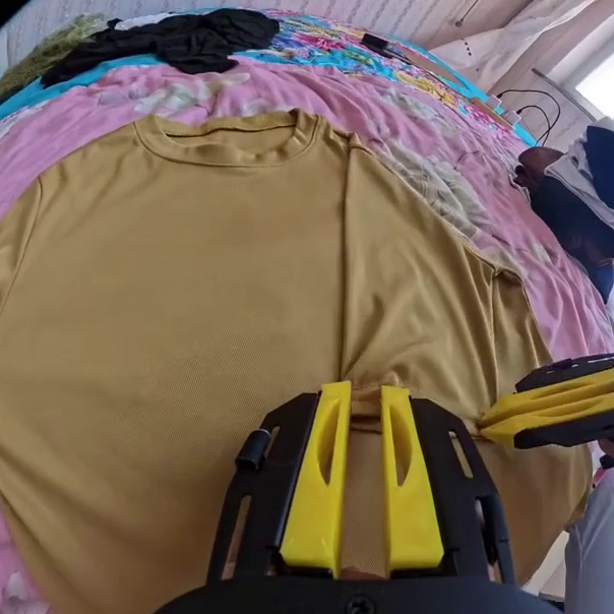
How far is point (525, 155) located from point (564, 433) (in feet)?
2.345

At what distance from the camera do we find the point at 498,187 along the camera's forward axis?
0.472 meters

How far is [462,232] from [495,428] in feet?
0.913

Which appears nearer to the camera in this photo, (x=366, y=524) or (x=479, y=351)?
(x=366, y=524)

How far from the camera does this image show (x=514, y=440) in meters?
0.145

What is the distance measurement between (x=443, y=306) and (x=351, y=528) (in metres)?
0.214

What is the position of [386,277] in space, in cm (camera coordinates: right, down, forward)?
(7.2, -2.9, 26.1)

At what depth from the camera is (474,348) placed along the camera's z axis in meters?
0.239

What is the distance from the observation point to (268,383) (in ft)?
0.606

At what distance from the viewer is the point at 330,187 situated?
0.320 m

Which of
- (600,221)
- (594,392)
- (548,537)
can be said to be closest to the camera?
(594,392)

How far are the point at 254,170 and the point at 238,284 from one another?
154mm

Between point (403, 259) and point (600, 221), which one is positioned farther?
point (600, 221)

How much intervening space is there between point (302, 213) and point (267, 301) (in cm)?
11.1

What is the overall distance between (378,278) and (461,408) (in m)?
0.136

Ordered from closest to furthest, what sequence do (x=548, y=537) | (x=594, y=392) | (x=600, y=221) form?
(x=594, y=392) → (x=548, y=537) → (x=600, y=221)

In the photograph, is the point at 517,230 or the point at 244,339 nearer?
the point at 244,339

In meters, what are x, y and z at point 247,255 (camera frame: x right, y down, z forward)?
(-0.049, -0.043, 0.238)

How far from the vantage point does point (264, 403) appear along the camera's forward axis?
0.582 feet

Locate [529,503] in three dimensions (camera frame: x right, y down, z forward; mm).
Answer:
(205, 177, 167)

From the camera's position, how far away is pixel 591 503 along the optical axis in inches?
9.62

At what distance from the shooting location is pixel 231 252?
23.7 centimetres

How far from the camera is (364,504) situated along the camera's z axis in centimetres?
15.4
